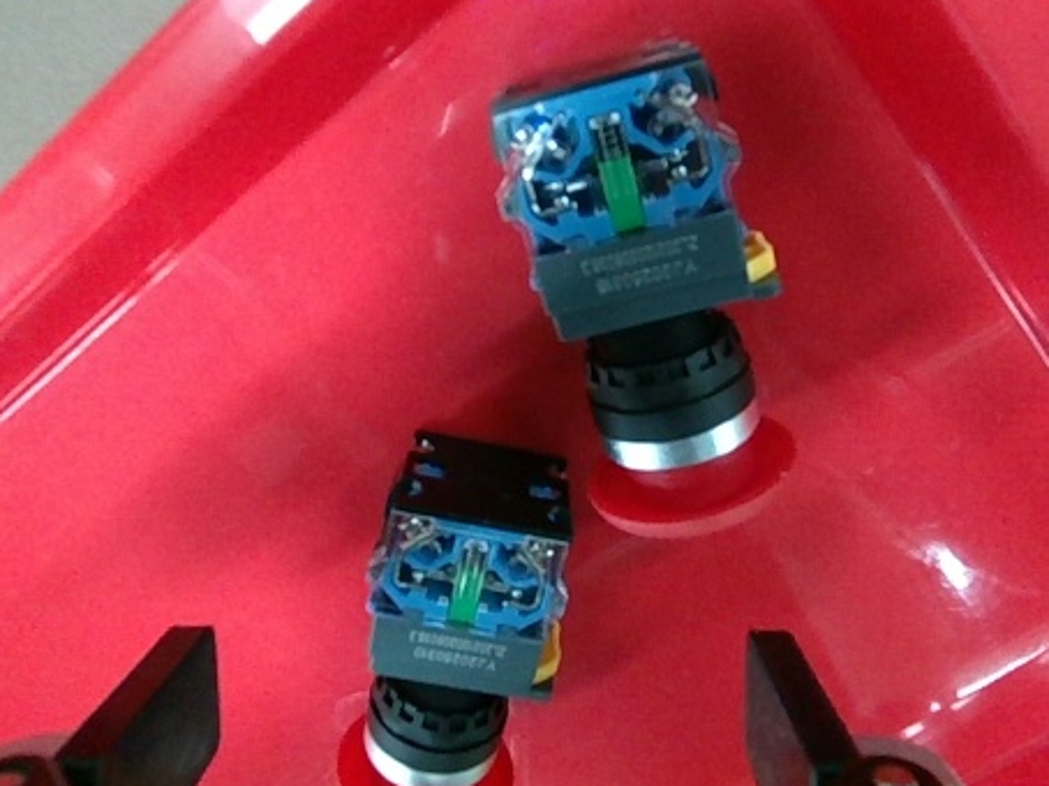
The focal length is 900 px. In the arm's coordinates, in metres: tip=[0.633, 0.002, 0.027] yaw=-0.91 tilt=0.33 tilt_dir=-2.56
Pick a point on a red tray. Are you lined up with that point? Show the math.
Red tray: pixel (904, 24)
Where the gripper would land: (484, 649)
Offset right in the picture ~ 0.068 m
Offset up in the picture ~ 0.107 m
Picture right, in the arm's axes = (cos(yaw), sin(yaw)) = (cos(-0.91), sin(-0.91)) = (0.614, -0.790)
Picture up, in the arm's axes = (-sin(yaw), cos(yaw)) = (0.790, 0.614)
Move = offset right * picture right + offset up * picture up = 0.068 * (0.614, -0.790) + 0.107 * (0.790, 0.614) = (0.126, 0.012) m
Goal = tip + move = (0.633, 0.002) + (0.126, 0.012) = (0.759, 0.014) m
Length of the move = sqrt(0.126**2 + 0.012**2) = 0.127 m
Lined up (within 0.02 m)? 0.127 >= 0.02, so no
